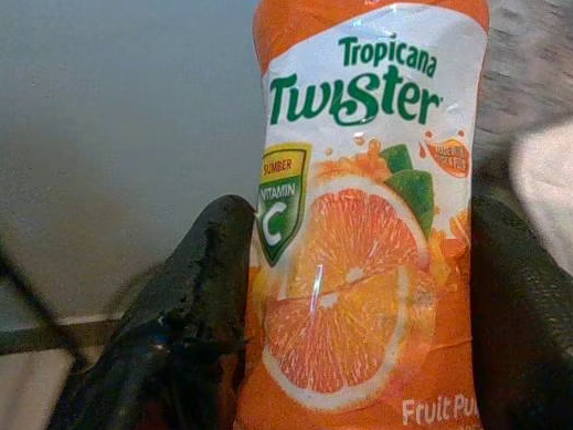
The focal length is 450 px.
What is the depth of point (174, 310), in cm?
6.3
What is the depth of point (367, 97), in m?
0.08
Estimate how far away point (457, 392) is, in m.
0.07
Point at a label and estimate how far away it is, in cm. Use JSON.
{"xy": [365, 241], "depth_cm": 7.3}
